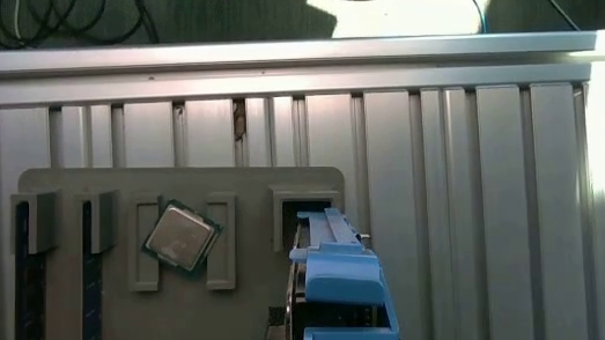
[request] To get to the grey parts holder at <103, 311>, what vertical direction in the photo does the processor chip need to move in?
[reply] Down
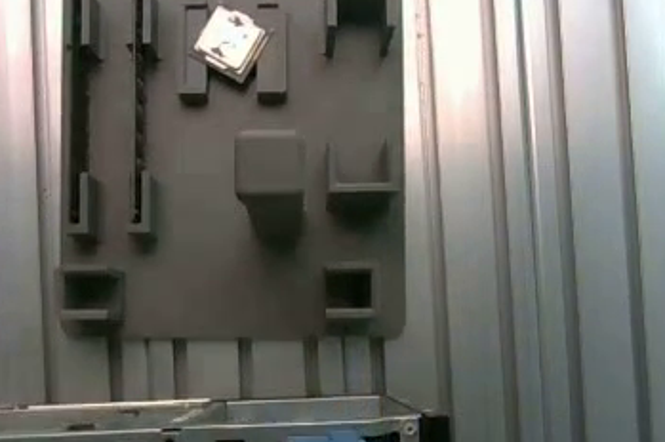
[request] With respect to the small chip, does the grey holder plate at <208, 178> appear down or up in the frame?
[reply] Down
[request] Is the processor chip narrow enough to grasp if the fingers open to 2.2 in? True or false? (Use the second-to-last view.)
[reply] True
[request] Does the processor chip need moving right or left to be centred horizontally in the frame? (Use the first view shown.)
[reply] Right
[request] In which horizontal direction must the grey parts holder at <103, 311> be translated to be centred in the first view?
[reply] Right
